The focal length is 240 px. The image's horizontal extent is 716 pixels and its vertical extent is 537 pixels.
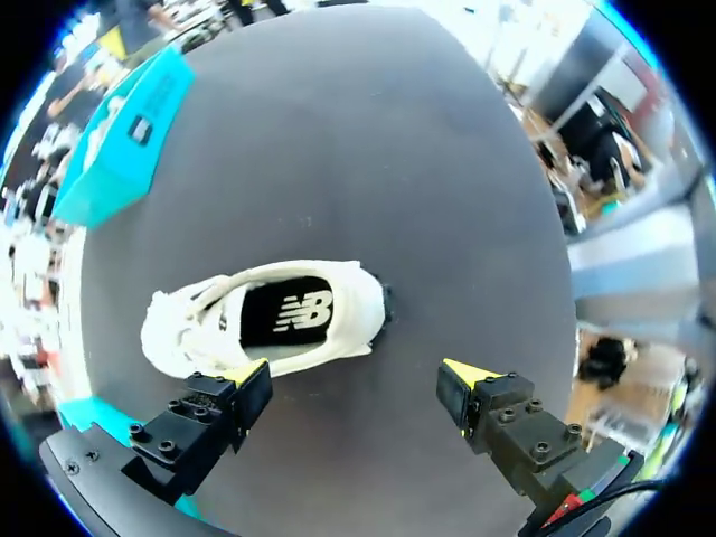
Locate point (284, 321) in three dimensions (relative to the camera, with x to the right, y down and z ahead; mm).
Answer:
(-62, 42, 198)

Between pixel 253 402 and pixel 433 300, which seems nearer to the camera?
pixel 253 402

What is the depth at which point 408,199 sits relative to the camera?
25.1cm

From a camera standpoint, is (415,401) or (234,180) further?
(234,180)

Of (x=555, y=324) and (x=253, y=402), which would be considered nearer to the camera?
(x=253, y=402)

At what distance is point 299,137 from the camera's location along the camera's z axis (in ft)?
0.886

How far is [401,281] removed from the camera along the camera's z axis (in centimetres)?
23.9

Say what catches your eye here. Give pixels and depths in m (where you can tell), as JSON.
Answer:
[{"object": "teal box", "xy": [118, 140]}, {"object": "black insole", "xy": [292, 313], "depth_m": 0.199}, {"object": "white shoe", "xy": [335, 324]}]

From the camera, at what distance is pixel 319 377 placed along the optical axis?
0.749 ft

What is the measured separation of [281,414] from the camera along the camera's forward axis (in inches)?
8.78

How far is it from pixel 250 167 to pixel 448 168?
253 mm

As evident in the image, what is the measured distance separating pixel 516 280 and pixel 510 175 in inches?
5.72

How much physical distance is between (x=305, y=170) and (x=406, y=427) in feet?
1.046

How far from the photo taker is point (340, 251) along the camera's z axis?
246mm

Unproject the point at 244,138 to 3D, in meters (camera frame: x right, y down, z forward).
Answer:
(-0.162, -0.197, 0.275)

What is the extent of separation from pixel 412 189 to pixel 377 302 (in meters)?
0.163

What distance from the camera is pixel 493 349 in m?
0.225

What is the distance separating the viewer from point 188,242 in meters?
0.256
